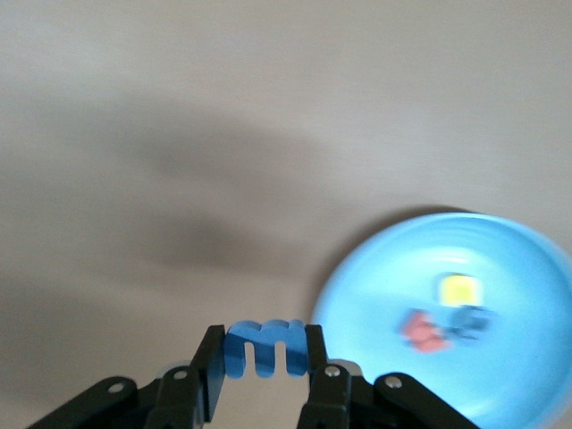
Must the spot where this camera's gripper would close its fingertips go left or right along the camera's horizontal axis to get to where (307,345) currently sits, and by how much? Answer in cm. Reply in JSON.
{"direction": "right", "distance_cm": 1.8}

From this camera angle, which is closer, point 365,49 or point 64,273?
point 365,49

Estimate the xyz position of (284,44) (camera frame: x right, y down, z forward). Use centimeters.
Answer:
(-0.2, -12.1, 24.2)

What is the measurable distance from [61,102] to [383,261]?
0.876 ft

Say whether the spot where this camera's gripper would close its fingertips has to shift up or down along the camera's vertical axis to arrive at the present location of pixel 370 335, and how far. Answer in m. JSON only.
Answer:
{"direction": "down", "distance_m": 0.035}

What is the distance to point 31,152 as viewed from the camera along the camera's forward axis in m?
0.261

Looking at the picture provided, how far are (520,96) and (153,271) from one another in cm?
30.4

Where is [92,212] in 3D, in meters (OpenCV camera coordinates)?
(-0.153, -0.003, 0.268)

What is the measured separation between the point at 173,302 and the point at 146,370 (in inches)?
2.69

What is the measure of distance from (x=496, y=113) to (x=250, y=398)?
0.296m

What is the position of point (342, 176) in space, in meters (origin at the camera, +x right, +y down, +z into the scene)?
(0.041, -0.029, 0.257)

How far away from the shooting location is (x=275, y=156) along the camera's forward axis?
0.256 m

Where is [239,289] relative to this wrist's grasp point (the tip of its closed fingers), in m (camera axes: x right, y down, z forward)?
(-0.028, -0.001, 0.112)

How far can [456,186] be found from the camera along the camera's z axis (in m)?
0.256

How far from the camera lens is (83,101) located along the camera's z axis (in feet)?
0.829

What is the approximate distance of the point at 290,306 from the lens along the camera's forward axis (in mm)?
277

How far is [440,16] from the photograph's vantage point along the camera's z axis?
236 mm

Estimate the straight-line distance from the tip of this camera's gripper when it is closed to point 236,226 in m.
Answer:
0.119

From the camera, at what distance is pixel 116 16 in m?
0.241

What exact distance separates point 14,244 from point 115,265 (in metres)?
0.083

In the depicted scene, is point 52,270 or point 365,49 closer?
point 365,49

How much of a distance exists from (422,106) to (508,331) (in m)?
0.187

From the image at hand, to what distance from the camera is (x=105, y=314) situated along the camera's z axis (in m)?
0.283

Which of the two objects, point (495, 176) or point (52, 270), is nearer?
point (495, 176)

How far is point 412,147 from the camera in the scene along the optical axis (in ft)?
0.827
